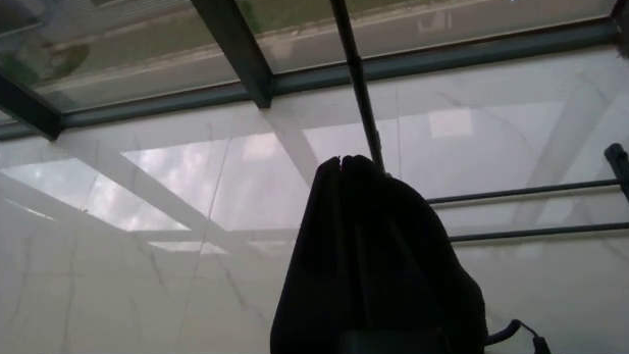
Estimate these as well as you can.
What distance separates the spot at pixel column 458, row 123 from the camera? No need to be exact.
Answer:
Around 52in.
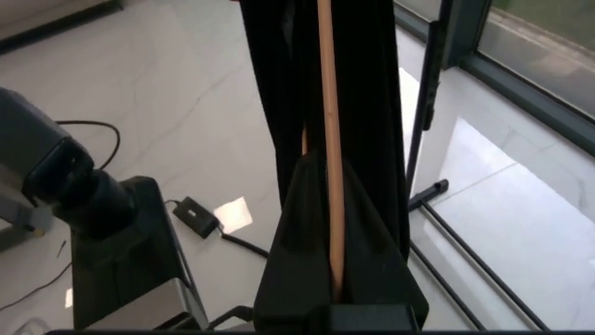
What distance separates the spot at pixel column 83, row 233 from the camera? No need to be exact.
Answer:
Around 17in.
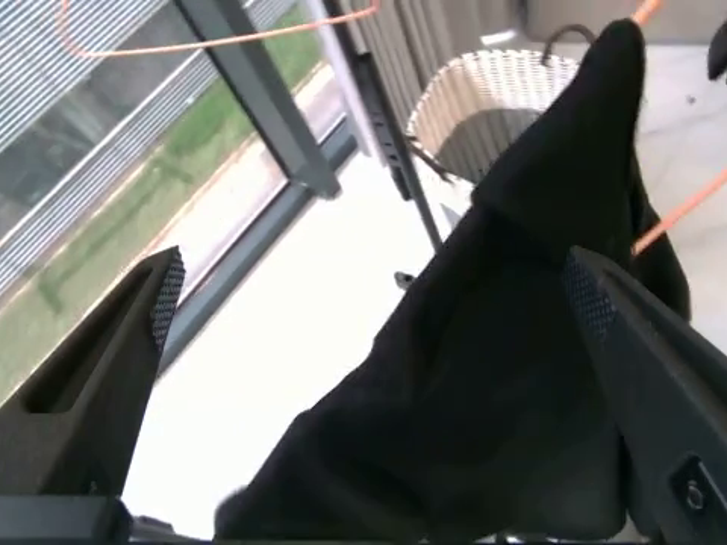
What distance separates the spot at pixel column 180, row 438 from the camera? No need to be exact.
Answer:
Around 53in.
